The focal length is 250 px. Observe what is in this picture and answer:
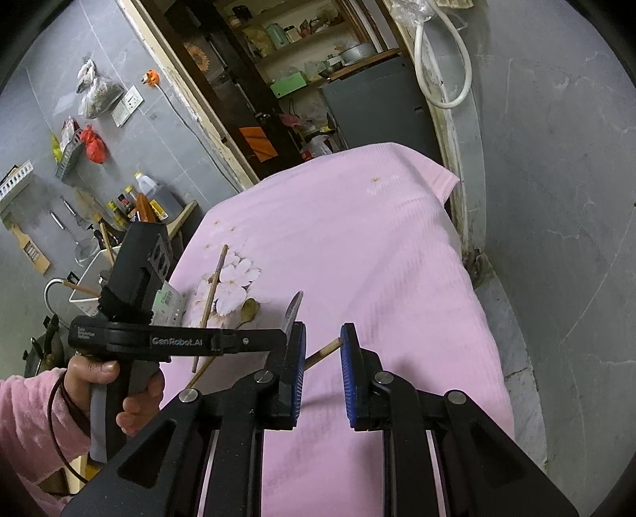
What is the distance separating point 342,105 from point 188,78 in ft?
2.112

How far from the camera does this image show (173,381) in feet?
0.843

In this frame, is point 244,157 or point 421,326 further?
point 244,157

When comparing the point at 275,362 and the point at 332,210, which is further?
the point at 332,210

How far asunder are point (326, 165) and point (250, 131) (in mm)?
1242

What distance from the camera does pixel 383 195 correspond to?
315 millimetres

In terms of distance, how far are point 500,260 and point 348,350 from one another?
3.282ft

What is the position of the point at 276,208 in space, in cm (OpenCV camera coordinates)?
(-7.7, -10.7, 42.0)

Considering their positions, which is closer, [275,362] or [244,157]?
[275,362]

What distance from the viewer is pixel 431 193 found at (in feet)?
0.943

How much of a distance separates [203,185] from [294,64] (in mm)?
1439

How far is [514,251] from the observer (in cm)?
64.6

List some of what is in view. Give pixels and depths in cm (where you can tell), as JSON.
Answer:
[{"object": "white perforated box", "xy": [171, 302], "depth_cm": 33.6}, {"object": "white tub", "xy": [89, 282]}, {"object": "pink sleeve", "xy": [33, 421]}]

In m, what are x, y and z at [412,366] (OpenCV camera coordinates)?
(0.067, 0.071, 0.159)

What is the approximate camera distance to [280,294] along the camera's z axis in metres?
0.275

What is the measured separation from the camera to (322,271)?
269 millimetres

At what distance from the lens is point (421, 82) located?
1.407 feet

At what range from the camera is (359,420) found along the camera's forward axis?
68 mm
